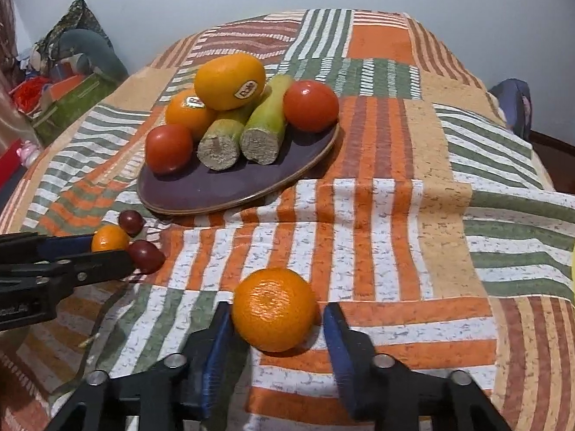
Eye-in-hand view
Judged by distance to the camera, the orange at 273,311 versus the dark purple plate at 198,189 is closer.
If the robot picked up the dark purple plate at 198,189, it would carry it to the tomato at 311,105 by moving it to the right in the frame.
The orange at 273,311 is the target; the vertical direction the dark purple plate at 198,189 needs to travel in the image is down.
